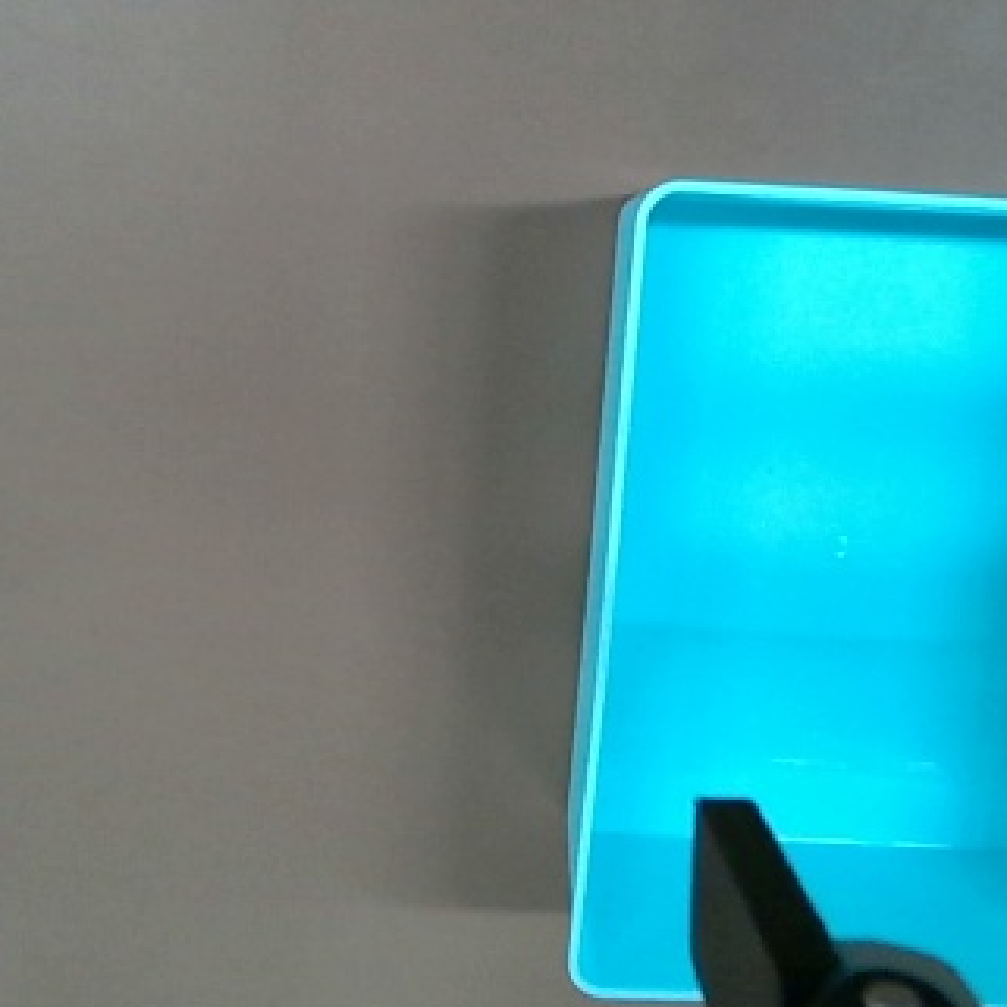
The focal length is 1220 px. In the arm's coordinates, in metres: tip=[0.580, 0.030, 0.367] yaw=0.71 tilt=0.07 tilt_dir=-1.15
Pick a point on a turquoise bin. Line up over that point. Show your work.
Turquoise bin: at (945, 453)
Where the gripper would land: (409, 377)
Error right in the image: about 0.225 m
Error up in the image: about -0.035 m
Image right, in the arm's axes = (cos(yaw), sin(yaw)) = (cos(0.71), sin(0.71)) = (0.758, 0.652)
Image up, in the arm's axes = (-sin(yaw), cos(yaw)) = (-0.652, 0.758)
Move = error right * image right + error up * image up = 0.225 * (0.758, 0.652) + (-0.035) * (-0.652, 0.758) = (0.193, 0.120) m
New position = tip + move = (0.580, 0.030) + (0.193, 0.120) = (0.773, 0.150) m
Length of the move = sqrt(0.193^2 + 0.120^2) = 0.227 m
Lined up to begin with (within 0.02 m)? 0.227 >= 0.02, so no
